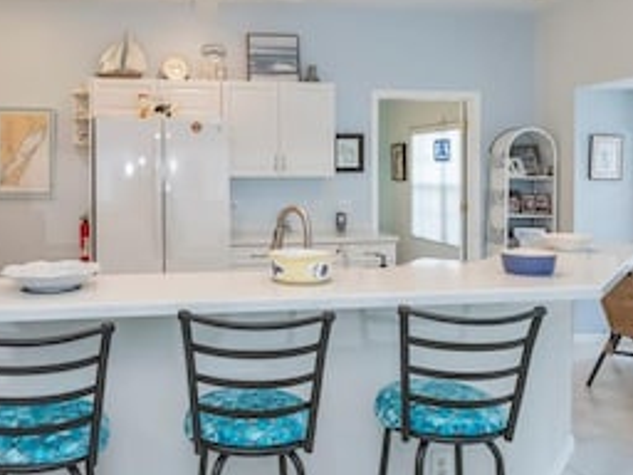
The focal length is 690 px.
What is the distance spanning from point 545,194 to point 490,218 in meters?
0.47

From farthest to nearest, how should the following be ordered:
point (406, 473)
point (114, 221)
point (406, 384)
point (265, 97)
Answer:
point (265, 97) → point (114, 221) → point (406, 473) → point (406, 384)

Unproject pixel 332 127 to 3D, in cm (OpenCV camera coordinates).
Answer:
(9, -83, 519)

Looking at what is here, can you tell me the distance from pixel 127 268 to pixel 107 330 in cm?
265

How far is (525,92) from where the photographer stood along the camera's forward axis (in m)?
5.93

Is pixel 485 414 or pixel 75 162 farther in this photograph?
pixel 75 162

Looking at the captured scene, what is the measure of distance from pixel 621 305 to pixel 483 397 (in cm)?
280

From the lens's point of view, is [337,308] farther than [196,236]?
No

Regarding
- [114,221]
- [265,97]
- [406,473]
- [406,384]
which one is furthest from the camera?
[265,97]

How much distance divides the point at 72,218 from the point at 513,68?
12.3ft

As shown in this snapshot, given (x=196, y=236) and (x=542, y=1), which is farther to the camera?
(x=542, y=1)

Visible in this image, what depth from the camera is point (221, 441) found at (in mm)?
1885

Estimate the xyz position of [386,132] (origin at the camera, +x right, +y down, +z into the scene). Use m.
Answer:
(0.72, -1.15, 7.58)

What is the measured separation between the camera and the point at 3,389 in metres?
2.08

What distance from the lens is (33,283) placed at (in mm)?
1946

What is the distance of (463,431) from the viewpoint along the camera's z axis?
2062 mm

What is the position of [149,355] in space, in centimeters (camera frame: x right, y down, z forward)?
(-54, 37, 219)

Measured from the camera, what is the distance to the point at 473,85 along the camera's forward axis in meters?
5.79

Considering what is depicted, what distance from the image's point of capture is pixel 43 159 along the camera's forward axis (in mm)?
4788

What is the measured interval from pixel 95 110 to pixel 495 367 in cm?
320

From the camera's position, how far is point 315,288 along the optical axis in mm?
2125

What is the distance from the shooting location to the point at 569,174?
221 inches

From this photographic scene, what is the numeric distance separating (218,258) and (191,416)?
8.65 ft
